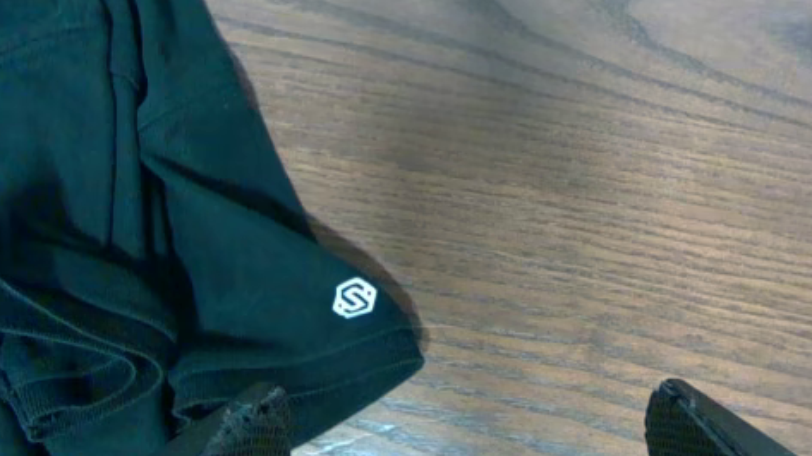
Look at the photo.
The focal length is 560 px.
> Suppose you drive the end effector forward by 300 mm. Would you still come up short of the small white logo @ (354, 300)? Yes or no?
no
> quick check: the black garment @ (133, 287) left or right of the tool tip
To center on the black garment @ (133, 287), the arm must translate left.
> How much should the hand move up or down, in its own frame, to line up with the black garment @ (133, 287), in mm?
For the arm to point straight at the black garment @ (133, 287), its up/down shift in the gripper's own frame is 49 mm down.
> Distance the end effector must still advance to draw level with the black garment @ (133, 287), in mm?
Ignoring sideways offset, the black garment @ (133, 287) is ahead of the fingertips along the gripper's pointing direction by 111 mm.
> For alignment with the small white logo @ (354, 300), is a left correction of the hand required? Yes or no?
yes
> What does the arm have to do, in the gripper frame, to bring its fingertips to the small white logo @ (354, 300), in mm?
The TCP reaches the small white logo @ (354, 300) after a tool-frame translation of 49 mm to the left, 66 mm down and 127 mm forward.
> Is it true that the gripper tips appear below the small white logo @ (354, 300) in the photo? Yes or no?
Yes.
